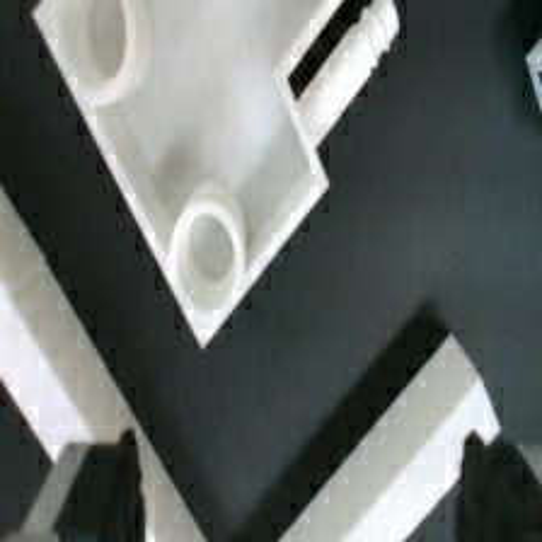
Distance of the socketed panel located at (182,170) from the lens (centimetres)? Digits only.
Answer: 19
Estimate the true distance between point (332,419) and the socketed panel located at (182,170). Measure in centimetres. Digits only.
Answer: 11
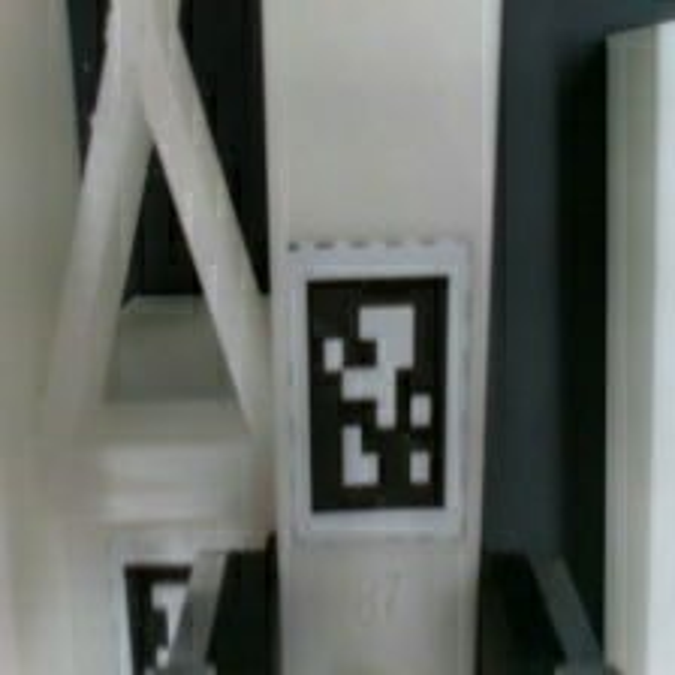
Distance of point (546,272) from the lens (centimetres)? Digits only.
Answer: 18
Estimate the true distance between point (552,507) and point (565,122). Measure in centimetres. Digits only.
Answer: 9
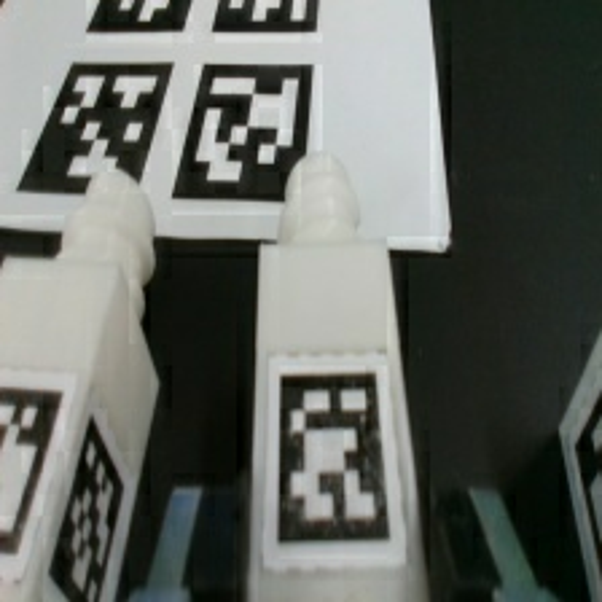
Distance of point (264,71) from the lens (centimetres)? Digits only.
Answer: 18
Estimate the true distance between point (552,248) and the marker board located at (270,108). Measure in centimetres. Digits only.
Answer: 11
